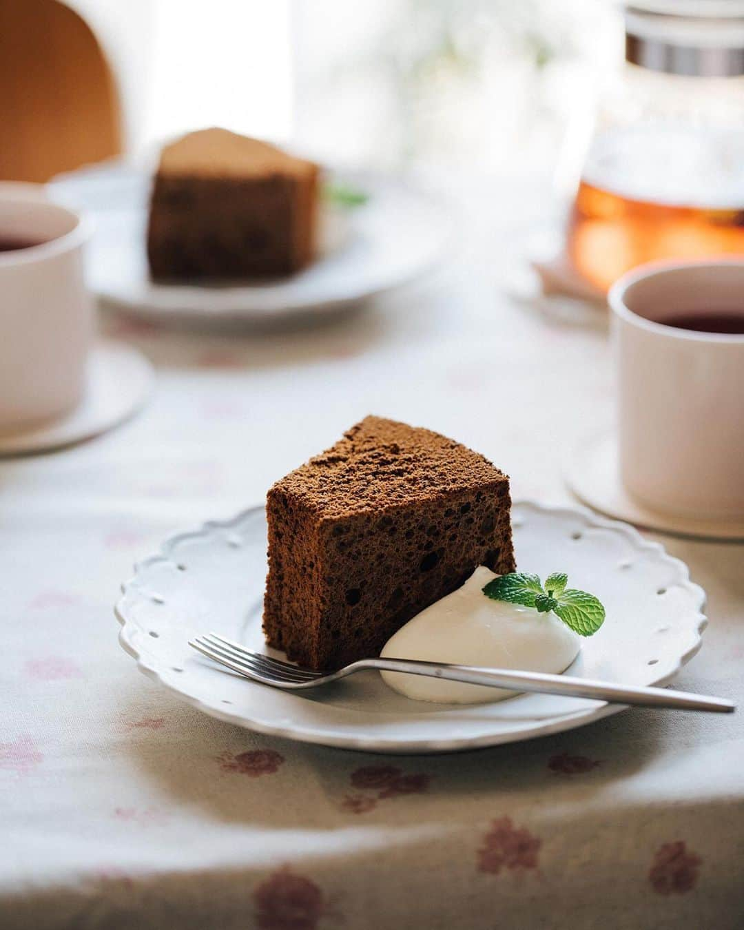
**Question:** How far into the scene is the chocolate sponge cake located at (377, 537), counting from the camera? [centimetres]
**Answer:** It's 64 centimetres away.

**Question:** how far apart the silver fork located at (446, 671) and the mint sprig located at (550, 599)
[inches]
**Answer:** Roughly 2 inches.

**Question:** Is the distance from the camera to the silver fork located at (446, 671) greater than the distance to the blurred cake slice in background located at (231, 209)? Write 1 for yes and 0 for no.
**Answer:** 0

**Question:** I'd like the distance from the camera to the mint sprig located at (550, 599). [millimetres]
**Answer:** Roughly 632 millimetres.

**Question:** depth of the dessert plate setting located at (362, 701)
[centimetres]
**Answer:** It's roughly 62 centimetres from the lens.

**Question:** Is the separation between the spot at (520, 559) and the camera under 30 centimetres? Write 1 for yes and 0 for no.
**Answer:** 0

